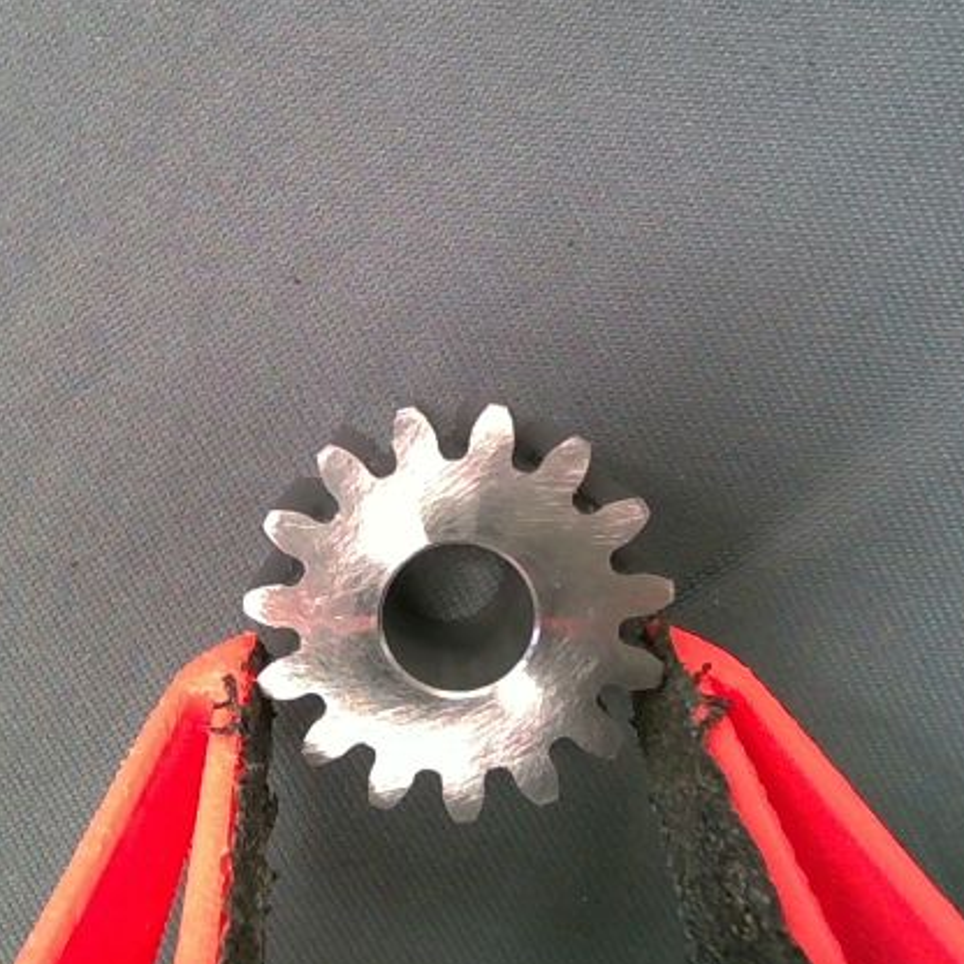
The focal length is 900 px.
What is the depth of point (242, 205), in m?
0.107
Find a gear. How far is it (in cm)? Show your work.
Pixel: (473, 499)
Edge pixels: (414, 411), (496, 768)
Size in the image = sqrt((496 - 414)^2 + (768 - 411)^2) = 366 px
Actual size ≈ 3.5 cm
Depth = focal length * actual size / size in the image = 900 * 3.5 / 366 = 8.6 cm
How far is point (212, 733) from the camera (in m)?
0.080
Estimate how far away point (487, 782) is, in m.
0.115
